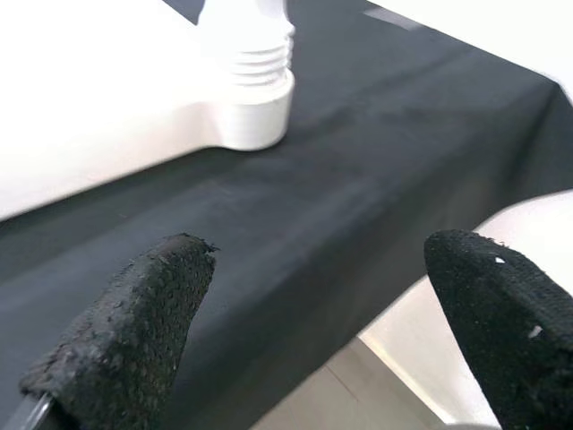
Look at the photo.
* **the spot at pixel (447, 241) observed depth:** 9 centimeters
* **range the spot at pixel (447, 241) to the spot at pixel (481, 278):** 2 centimeters
* **farther from lens, the spot at pixel (280, 320) or the spot at pixel (502, 348):** the spot at pixel (280, 320)
* **the spot at pixel (189, 307) ↔ the spot at pixel (280, 320) distance:** 10 centimeters
* **depth offset the spot at pixel (204, 202) relative to the spot at pixel (189, 307):** 12 centimeters
* **farther from viewpoint the spot at pixel (481, 278) vs the spot at pixel (517, 94):** the spot at pixel (517, 94)
